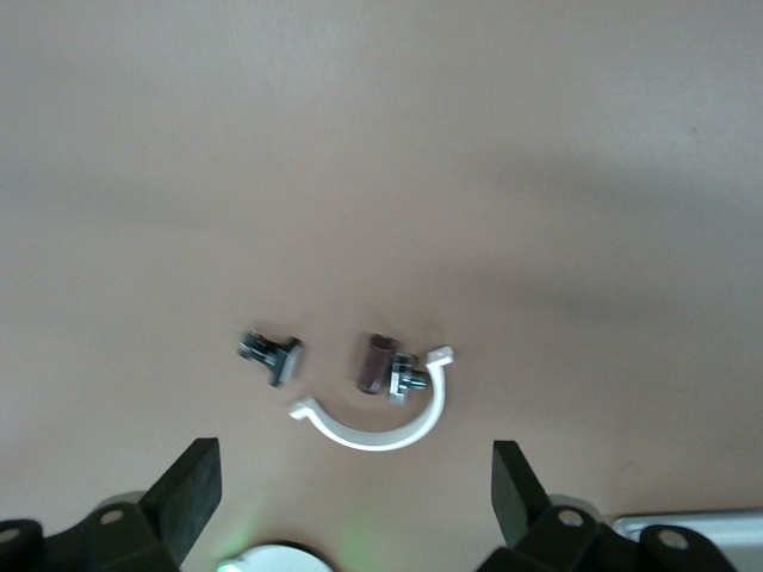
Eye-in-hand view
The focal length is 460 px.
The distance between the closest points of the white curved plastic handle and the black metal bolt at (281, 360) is 35 millimetres.
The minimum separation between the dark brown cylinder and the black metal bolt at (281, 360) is 69 millimetres.
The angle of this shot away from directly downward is 22°.
